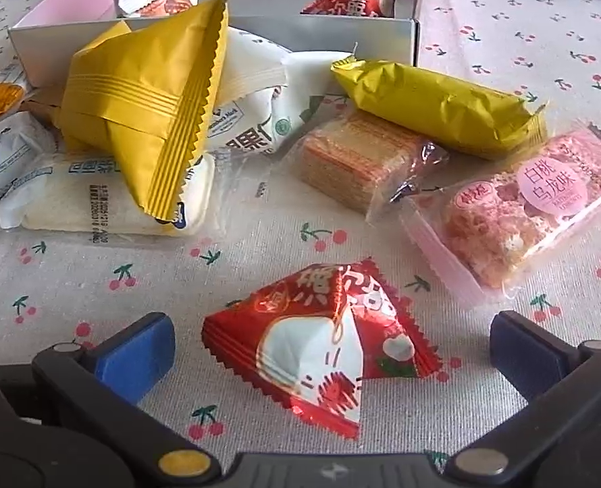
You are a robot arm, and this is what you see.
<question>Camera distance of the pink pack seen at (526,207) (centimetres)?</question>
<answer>15.7 cm, roughly.</answer>
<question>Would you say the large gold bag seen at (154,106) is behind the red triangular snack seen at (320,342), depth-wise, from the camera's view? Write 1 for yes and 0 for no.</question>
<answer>1</answer>
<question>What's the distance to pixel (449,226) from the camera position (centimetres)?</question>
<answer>16.2 cm, roughly.</answer>
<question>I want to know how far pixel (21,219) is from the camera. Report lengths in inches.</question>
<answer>About 7.4 in from the camera.</answer>
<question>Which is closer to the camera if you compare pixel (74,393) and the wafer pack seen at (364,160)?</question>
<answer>That would be pixel (74,393).</answer>
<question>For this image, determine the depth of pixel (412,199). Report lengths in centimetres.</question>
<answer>Roughly 18.1 cm from the viewpoint.</answer>
